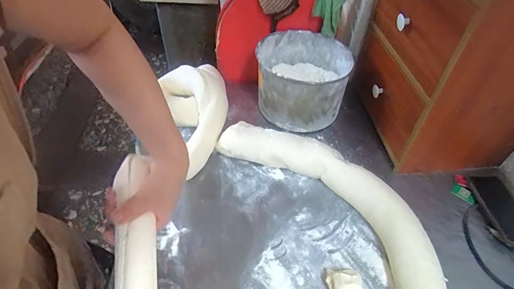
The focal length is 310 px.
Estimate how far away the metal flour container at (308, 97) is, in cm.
72.0
